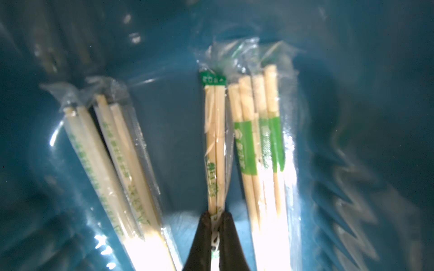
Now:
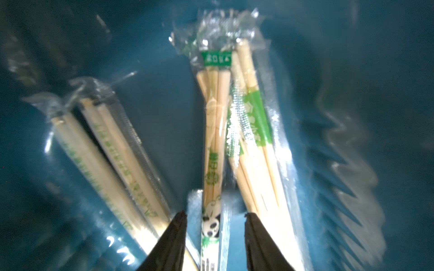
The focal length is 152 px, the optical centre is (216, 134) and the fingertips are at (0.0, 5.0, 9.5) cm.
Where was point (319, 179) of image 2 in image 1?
[322, 214]
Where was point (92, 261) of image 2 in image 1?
[75, 262]
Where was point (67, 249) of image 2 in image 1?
[51, 246]
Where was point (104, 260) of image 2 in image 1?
[87, 262]
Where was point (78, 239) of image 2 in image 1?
[65, 235]
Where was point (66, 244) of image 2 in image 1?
[51, 239]
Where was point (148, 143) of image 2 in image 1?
[153, 149]
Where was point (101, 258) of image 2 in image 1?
[84, 260]
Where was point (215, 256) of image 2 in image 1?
out of view
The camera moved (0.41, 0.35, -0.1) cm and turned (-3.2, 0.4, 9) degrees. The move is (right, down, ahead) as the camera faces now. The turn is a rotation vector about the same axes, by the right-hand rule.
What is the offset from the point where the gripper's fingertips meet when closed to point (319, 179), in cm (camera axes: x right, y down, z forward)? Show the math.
Match in image 1: (322, 214)
Lens distortion: small
Corrected for the turn = (322, 214) rotated by (3.2, -0.4, -9) degrees = (328, 186)
Shift in x = 328 − 319 = 9 px, too small to triangulate
Estimated depth ≈ 8.8 cm
Right of the camera ≈ 5.9 cm
Down from the camera ≈ 2.4 cm
Offset = (right, down, depth) − fingertips = (5.9, 2.4, 8.8) − (0.0, 5.0, 9.5) = (5.9, -2.6, -0.7) cm
Between the fingers? no
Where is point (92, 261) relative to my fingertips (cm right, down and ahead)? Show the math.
Match in image 1: (75, 262)
Lens distortion: small
Corrected for the turn = (75, 262) rotated by (3.2, -0.4, -9) degrees = (100, 268)
Shift in x = 100 − 92 = 8 px, too small to triangulate
Estimated depth ≈ 9.0 cm
Right of the camera ≈ -7.4 cm
Down from the camera ≈ 7.1 cm
Offset = (right, down, depth) − fingertips = (-7.4, 7.1, 9.0) − (0.0, 5.0, 9.5) = (-7.4, 2.1, -0.5) cm
Between the fingers? no
